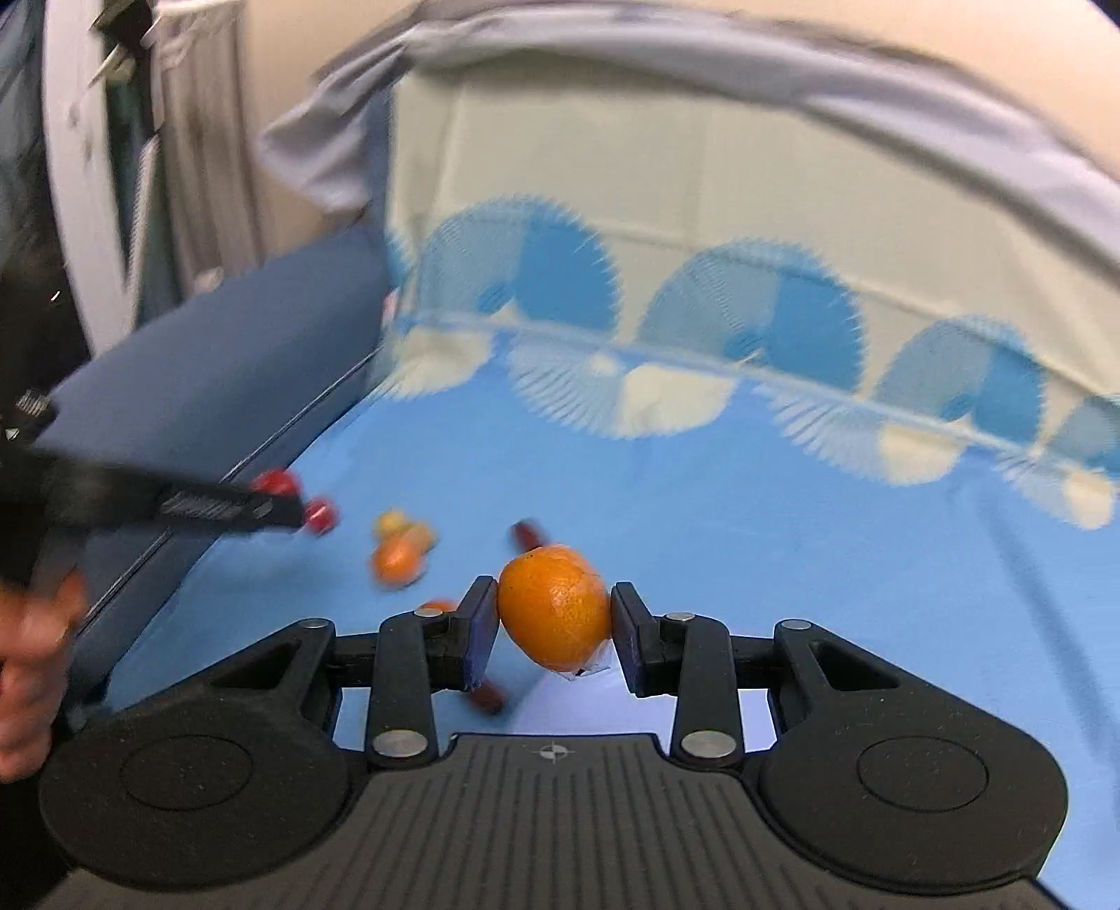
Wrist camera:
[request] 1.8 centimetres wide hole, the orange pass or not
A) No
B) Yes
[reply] A) No
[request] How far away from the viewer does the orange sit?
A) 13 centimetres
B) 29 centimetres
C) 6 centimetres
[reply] A) 13 centimetres
